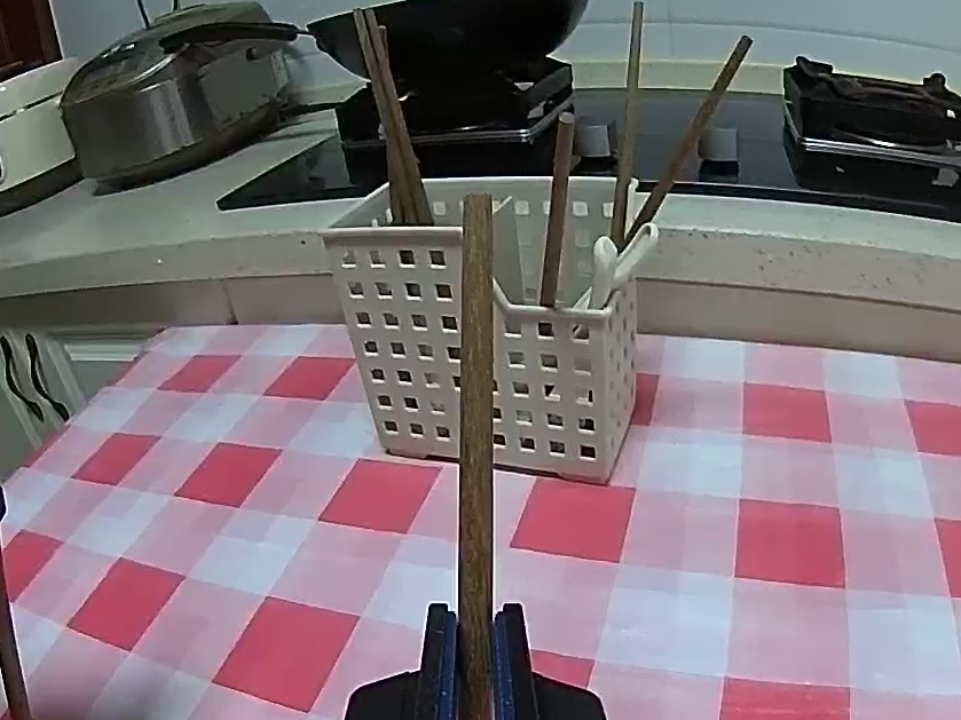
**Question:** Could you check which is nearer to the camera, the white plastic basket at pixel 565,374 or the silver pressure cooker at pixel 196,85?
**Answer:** white plastic basket

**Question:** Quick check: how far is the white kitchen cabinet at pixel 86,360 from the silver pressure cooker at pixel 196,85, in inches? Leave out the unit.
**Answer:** 14.7

